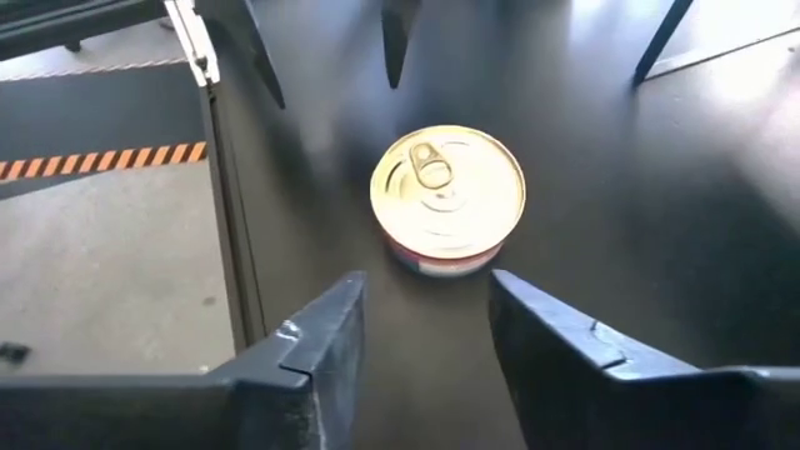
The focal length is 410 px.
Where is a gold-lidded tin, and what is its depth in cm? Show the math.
Pixel: (448, 181)
Opposite edges: (384, 156), (505, 238)
Apparent span = sqrt((505 - 384)^2 + (238 - 156)^2) = 146 px
Actual span ≈ 8.5 cm
Distance = focal length * actual span / apparent span = 410 * 8.5 / 146 = 23.9 cm
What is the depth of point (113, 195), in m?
1.325
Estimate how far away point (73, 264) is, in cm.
122.3
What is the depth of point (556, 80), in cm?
32.1
